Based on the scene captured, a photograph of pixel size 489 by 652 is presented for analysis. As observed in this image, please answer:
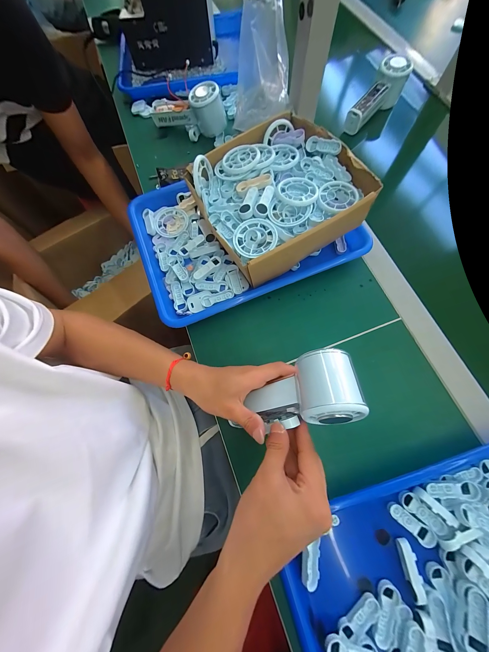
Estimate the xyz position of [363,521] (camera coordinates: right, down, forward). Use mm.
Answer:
(136, 223, 264)

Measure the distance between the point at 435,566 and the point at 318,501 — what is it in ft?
0.631

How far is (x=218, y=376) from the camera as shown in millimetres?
264

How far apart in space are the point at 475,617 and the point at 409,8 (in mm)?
1104

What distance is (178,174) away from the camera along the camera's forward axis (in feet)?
1.329

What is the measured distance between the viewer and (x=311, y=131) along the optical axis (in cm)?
33.3

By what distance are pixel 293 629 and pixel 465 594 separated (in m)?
0.183

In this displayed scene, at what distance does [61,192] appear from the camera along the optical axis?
102.8 centimetres

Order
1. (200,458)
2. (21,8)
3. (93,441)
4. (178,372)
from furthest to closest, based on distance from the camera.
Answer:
(21,8) → (200,458) → (178,372) → (93,441)

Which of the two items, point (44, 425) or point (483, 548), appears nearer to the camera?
point (44, 425)

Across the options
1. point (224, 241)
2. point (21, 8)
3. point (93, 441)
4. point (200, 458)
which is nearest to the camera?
point (93, 441)

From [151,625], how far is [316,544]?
0.245 meters

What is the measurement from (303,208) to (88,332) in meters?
0.316

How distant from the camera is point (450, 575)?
0.236 meters

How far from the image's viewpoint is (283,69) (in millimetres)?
299

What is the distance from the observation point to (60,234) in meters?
0.690

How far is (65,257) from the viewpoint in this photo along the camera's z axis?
29.40 inches

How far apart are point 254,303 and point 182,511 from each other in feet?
1.049

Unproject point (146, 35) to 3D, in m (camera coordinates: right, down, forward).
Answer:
(-0.210, -0.620, 0.492)

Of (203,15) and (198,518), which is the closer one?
(198,518)

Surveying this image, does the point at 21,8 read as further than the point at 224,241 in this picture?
Yes

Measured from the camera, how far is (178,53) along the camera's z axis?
1.652 ft

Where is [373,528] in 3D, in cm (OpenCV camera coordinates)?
(14.6, 22.9, 26.0)
